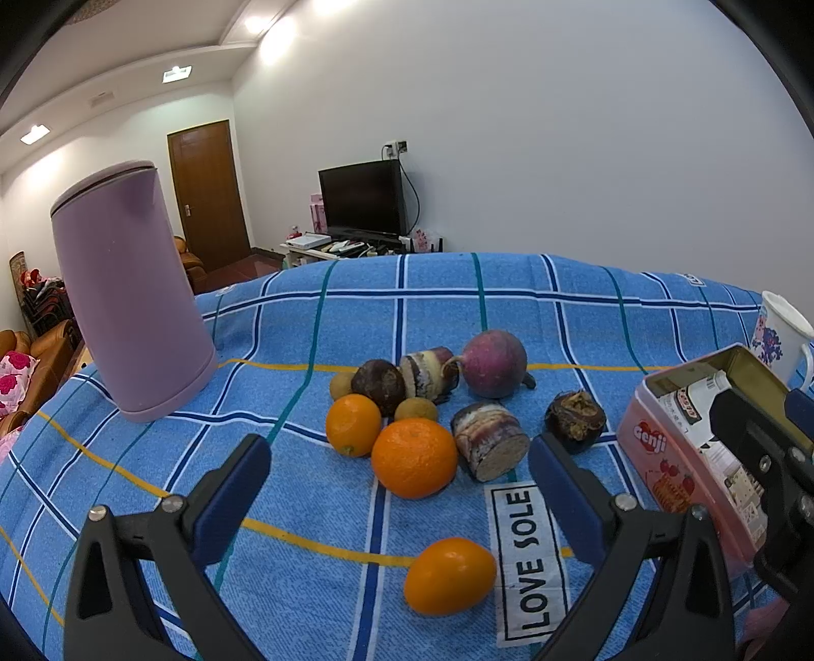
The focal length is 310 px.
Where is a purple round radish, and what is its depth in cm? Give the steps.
Location: (495, 362)
Endpoints: (486, 330), (503, 398)
Size in pixels = √((503 - 486)² + (398 - 330)²) = 70 px
Real size ≈ 5.0 cm
Depth = focal length × real size / size in pixels = 310 × 5.0 / 70 = 22.1 cm
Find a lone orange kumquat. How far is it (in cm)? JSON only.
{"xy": [449, 576], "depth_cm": 10.3}
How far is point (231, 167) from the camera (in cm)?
323.2
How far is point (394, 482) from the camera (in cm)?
15.3
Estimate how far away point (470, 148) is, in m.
1.24
